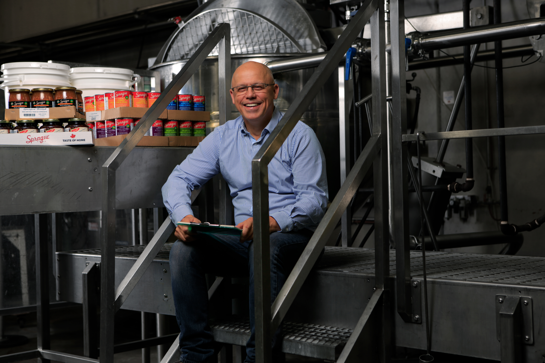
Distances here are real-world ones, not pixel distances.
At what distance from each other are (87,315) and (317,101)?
5.60ft

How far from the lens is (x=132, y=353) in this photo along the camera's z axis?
432 cm

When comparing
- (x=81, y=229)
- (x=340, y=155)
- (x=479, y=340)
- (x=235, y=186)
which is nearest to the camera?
(x=479, y=340)

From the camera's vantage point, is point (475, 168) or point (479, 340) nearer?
point (479, 340)

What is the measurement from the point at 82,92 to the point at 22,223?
6.68ft

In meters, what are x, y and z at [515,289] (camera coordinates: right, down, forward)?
(0.67, 0.30, 1.55)

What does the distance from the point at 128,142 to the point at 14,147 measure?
380mm

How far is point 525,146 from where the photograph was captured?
3773mm

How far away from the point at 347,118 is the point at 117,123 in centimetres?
108

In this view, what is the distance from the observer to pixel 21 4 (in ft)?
19.8

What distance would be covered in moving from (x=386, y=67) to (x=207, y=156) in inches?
40.0

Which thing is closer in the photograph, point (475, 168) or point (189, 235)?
point (189, 235)

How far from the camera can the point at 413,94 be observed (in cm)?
429

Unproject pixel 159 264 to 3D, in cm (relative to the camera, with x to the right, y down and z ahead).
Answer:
(-44, 33, 222)

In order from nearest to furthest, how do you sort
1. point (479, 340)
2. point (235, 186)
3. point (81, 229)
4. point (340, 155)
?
point (479, 340), point (235, 186), point (340, 155), point (81, 229)

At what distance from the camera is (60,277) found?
2.70 metres

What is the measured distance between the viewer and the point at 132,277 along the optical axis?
1.95 m

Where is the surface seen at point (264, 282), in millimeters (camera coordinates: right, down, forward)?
(-20, 247, 1371)

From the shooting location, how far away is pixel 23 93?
219 centimetres

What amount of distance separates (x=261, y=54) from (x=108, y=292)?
181 cm

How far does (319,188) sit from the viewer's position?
6.09ft

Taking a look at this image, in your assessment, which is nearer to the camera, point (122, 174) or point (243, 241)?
point (243, 241)

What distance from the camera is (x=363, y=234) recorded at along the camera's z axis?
4.39m
